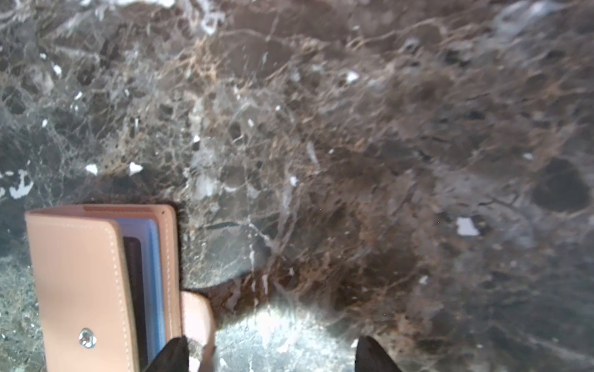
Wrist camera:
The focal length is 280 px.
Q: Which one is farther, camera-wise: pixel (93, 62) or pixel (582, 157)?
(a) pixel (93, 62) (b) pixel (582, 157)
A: (a)
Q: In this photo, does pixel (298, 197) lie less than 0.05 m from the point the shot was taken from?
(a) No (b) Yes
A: (a)
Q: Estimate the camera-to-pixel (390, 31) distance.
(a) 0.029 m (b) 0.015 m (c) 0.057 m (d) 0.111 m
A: (d)
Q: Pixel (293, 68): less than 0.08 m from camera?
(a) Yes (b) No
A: (b)
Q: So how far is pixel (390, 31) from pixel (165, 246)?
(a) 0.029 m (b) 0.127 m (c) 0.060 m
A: (b)
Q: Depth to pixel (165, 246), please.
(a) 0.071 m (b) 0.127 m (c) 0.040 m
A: (b)
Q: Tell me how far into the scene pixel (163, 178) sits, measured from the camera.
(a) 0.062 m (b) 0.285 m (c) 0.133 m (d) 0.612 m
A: (c)
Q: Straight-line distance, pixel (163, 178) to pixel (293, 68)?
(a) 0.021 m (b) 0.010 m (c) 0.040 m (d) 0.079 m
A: (d)
